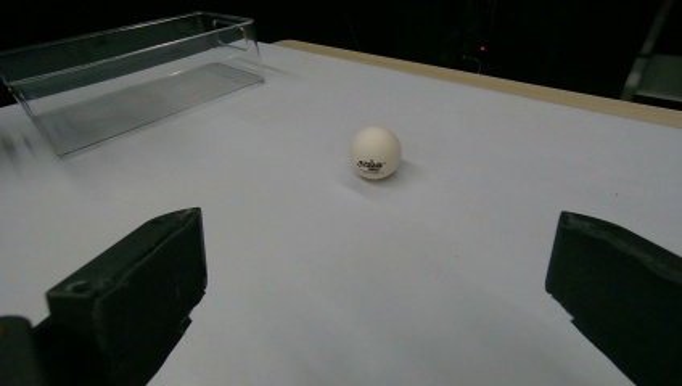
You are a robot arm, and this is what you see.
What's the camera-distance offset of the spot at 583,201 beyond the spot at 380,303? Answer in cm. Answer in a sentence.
How much farther the spot at 583,201 is than the spot at 380,303 from the camera: 4.4 centimeters.
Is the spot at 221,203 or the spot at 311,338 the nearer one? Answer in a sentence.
Of the two, the spot at 221,203 and the spot at 311,338, the one nearest the camera is the spot at 311,338.
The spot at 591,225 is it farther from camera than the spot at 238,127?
No
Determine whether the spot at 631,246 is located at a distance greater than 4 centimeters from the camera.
Yes
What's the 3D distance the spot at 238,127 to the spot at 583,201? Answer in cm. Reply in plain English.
Straight-line distance, the spot at 238,127 to the spot at 583,201: 30.7 centimeters.
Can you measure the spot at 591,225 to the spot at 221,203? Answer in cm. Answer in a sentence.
The direct distance between the spot at 591,225 and the spot at 221,203 works out to 23.9 centimeters.
